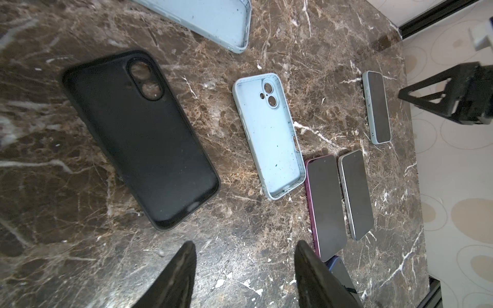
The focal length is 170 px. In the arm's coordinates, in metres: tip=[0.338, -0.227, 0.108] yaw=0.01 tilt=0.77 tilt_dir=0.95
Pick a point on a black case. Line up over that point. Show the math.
Black case: at (141, 138)
Going straight down, the gripper lands at: (194, 218)
Gap right in the image: about -0.052 m
Gap up in the image: about 0.073 m
Image right, in the arm's axes = (cos(yaw), sin(yaw)) = (cos(0.01), sin(0.01)) = (1.000, 0.010)
Image up, in the arm's axes = (-sin(yaw), cos(yaw)) = (-0.010, 1.000)
Move = gap right * image right + gap up * image up = -0.052 * (1.000, 0.010) + 0.073 * (-0.010, 1.000) = (-0.053, 0.072) m
New position = tip + move = (0.338, -0.227) + (-0.053, 0.072) = (0.285, -0.155) m
Distance to move = sqrt((-0.053)^2 + 0.072^2) = 0.089 m
Lined up already (within 0.02 m)? 0.089 >= 0.02, so no
